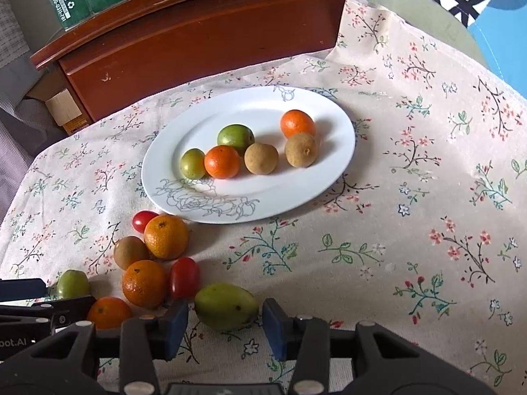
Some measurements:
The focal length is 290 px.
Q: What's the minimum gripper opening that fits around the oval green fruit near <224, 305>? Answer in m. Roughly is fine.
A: 0.03 meters
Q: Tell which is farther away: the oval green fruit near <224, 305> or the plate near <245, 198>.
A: The plate, I'd say.
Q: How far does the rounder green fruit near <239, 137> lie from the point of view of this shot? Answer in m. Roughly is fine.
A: Approximately 0.24 meters.
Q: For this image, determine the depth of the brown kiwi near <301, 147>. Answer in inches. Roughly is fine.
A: The camera is 8 inches from the brown kiwi near <301, 147>.
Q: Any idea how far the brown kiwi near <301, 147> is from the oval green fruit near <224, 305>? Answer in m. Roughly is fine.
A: It's about 0.14 meters.
